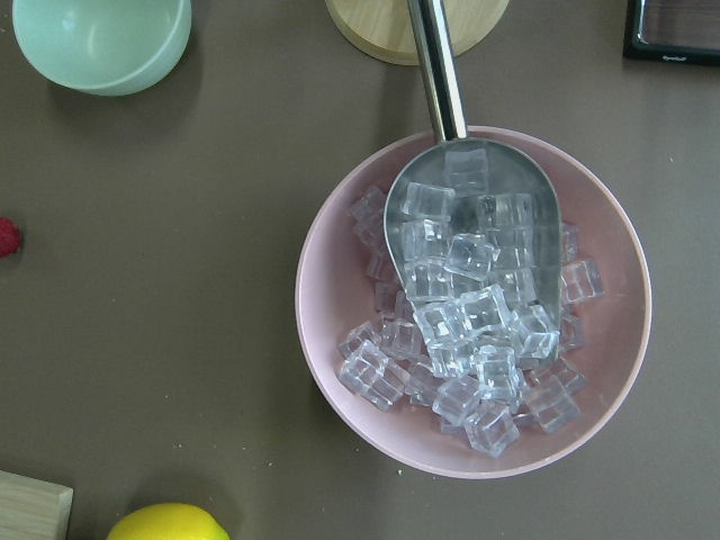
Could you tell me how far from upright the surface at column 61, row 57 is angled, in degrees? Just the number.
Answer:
31
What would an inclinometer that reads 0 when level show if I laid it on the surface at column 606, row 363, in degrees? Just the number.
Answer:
79
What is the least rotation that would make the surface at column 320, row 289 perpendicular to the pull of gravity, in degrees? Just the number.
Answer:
74
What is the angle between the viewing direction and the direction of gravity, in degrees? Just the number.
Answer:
8
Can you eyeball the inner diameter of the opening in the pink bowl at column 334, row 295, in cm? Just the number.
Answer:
19
